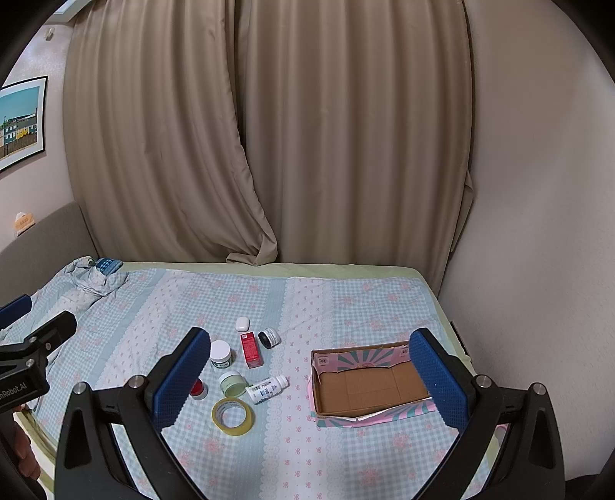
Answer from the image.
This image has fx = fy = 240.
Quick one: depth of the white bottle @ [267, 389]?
0.509 meters from the camera.
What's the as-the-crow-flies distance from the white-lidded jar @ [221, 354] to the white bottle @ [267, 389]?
Roughly 0.166 meters.
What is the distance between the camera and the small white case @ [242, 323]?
0.721 meters or so.
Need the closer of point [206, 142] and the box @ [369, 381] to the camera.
The box @ [369, 381].
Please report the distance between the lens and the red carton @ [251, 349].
The depth is 0.609 meters.
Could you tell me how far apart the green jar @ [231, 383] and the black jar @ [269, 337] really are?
Somewhere around 0.187 meters.
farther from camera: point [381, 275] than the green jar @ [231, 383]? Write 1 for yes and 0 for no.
1
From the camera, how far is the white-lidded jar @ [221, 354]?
Its depth is about 0.581 meters.
